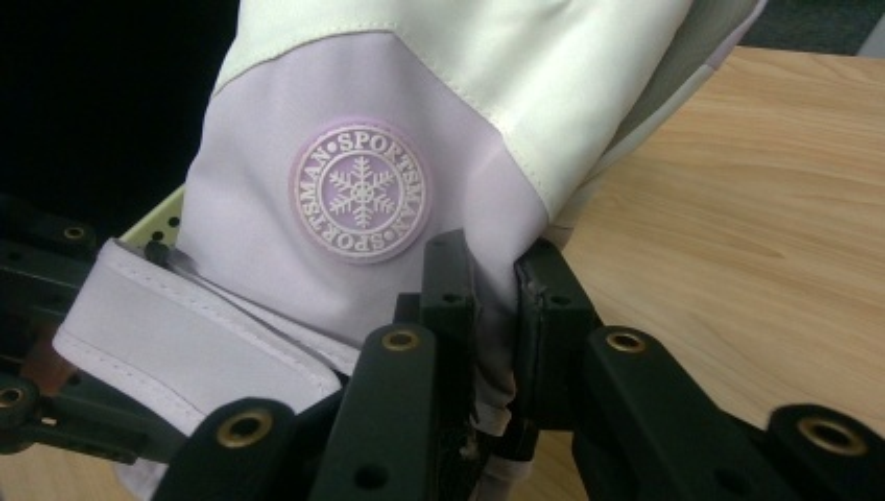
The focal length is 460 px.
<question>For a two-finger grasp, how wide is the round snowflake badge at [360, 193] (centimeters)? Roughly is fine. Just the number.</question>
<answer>3</answer>
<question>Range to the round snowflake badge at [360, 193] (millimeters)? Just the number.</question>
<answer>102</answer>
